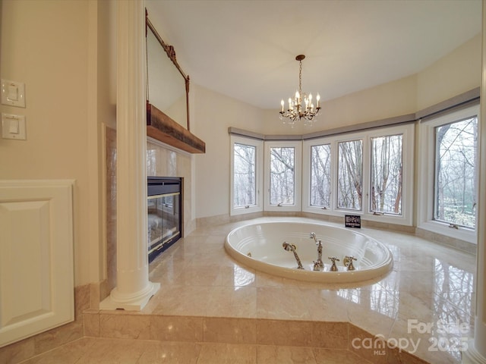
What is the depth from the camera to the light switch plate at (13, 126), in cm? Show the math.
Edge pixels: (13, 114), (13, 139)
Real size across the line of sight ≈ 12.4 cm
Size in the image = 139 - 114 = 25 px
Focal length ≈ 180 px
Depth = focal length * real size / size in the image = 180 * 12.4 / 25 = 89.3 cm
